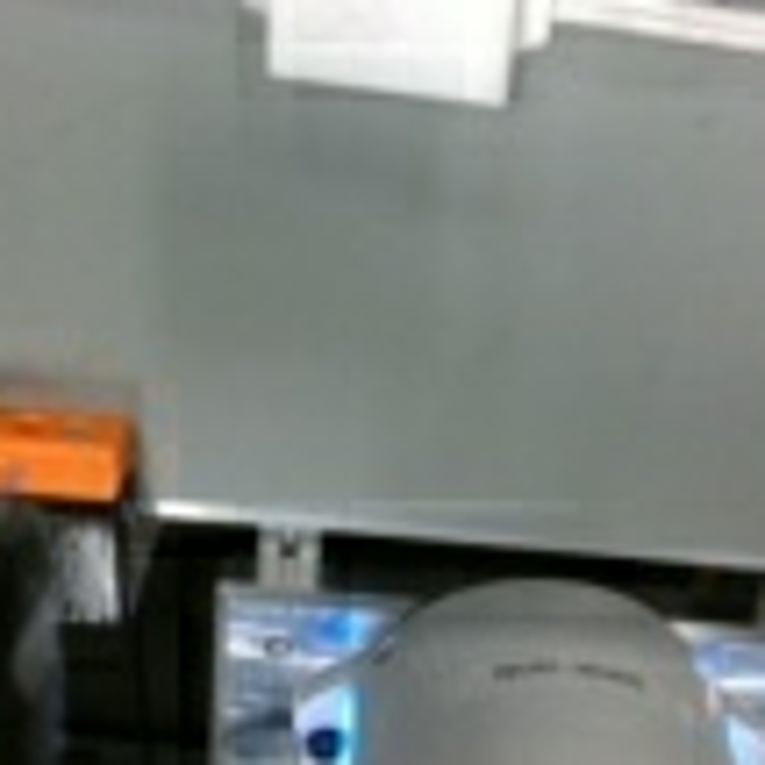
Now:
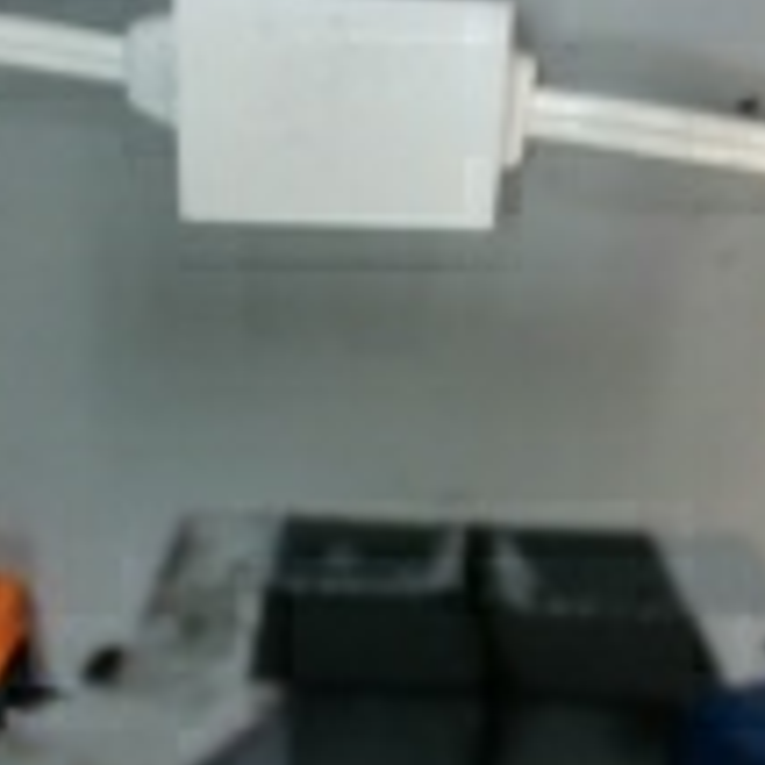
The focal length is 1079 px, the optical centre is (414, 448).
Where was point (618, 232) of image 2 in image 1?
[616, 102]
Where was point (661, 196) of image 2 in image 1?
[649, 71]
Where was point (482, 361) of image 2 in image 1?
[507, 215]
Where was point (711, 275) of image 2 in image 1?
[689, 135]
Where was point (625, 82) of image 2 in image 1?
out of view
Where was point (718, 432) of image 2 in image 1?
[696, 269]
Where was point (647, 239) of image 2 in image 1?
[638, 107]
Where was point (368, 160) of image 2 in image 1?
[429, 37]
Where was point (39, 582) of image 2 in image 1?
[143, 420]
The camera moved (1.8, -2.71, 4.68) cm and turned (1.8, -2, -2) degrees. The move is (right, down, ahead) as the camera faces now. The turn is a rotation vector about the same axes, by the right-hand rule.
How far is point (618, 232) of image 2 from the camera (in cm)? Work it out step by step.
Same point in image 1: (616, 102)
Lens distortion: small
Without the rotation = (616, 102) rotated by (-1.8, 2, 2) degrees = (665, 145)
Parallax in y = 145 − 232 = -87 px
Pixels from centre = 145 − 448 = -303 px
Depth = (focal length × move down − pixels from centre × move ahead) / parallax = (1079 × (-2.71) − (-303) × 4.68) / (-87) = (-2924.09 − (-1418.04)) / (-87) = -1506.05 / (-87) = 17.3 cm
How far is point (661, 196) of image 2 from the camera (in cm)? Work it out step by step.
Same point in image 1: (649, 71)
Lens distortion: small
Without the rotation = (649, 71) rotated by (-1.8, 2, 2) degrees = (699, 115)
Parallax in y = 115 − 196 = -81 px
Pixels from centre = 115 − 448 = -333 px
Depth = (focal length × move down − pixels from centre × move ahead) / parallax = (1079 × (-2.71) − (-333) × 4.68) / (-81) = (-2924.09 − (-1558.44)) / (-81) = -1365.65 / (-81) = 16.9 cm
